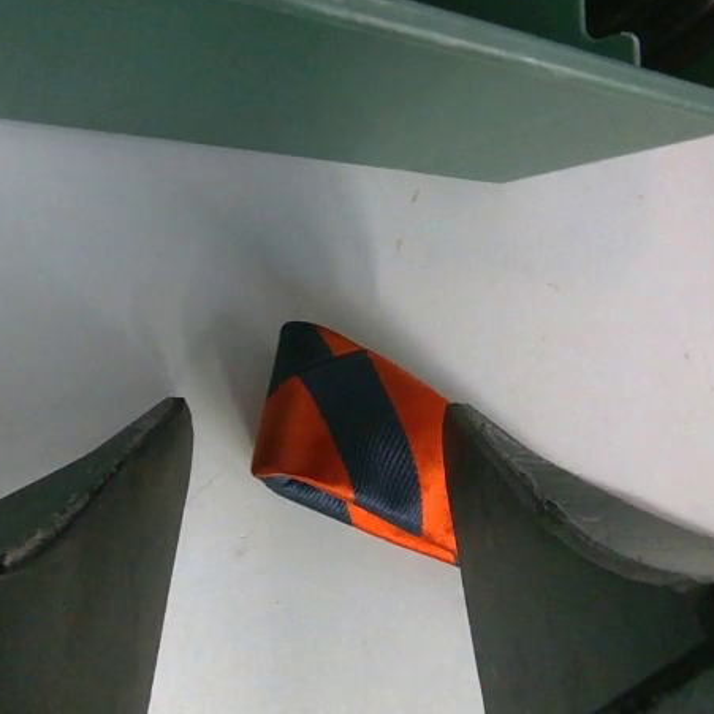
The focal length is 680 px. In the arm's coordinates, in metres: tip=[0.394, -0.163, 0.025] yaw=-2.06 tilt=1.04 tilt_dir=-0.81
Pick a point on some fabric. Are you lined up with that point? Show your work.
Fabric: pixel (347, 456)
Spot straight below the gripper: (310, 416)
Error right in the image: about 0.005 m
Error up in the image: about -0.009 m
Image right, in the arm's axes = (cos(yaw), sin(yaw)) = (cos(-2.06), sin(-2.06)) = (-0.470, -0.883)
Image up, in the arm's axes = (-sin(yaw), cos(yaw)) = (0.883, -0.470)
Move = error right * image right + error up * image up = 0.005 * (-0.470, -0.883) + (-0.009) * (0.883, -0.470) = (-0.010, 0.000) m
Goal = tip + move = (0.394, -0.163) + (-0.010, 0.000) = (0.384, -0.163) m
Length of the move = sqrt((-0.010)^2 + 0.000^2) = 0.010 m
Lined up (within 0.02 m)? 0.010 < 0.02, so yes
